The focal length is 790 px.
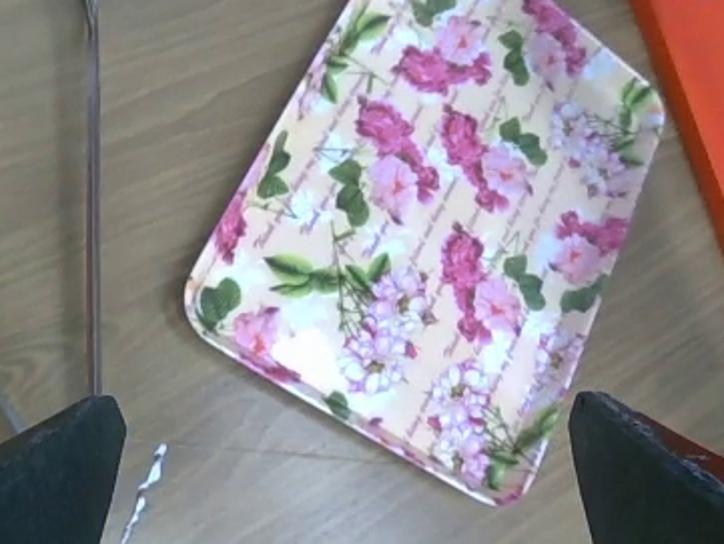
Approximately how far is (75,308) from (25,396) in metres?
0.045

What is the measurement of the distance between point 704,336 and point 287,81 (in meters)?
0.321

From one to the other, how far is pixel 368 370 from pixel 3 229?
18.9cm

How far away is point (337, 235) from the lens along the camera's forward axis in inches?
16.50

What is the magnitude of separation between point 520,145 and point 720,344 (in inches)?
7.82

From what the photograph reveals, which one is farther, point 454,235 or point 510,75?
point 510,75

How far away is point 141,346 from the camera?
0.368 m

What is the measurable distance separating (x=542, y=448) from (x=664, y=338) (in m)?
0.136

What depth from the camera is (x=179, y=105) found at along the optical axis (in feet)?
1.319

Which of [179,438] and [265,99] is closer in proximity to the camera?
[179,438]

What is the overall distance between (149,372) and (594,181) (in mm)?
303

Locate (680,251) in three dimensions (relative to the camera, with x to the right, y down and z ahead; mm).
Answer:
(214, -13, 530)

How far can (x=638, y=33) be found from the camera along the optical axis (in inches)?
21.85

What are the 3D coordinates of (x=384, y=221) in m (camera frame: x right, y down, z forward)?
(0.012, -0.027, 0.432)

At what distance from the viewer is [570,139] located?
502 mm

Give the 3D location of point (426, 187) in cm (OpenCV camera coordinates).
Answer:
(3.6, -4.7, 44.7)

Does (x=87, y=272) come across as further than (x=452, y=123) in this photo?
No

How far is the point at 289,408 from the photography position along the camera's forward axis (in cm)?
39.3

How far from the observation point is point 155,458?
360 millimetres

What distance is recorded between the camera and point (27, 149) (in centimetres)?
36.6

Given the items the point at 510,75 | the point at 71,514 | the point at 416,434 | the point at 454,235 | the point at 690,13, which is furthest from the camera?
the point at 690,13

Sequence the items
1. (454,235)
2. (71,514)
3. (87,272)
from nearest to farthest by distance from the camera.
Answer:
(71,514) < (87,272) < (454,235)

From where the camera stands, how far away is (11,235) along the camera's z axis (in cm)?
35.5
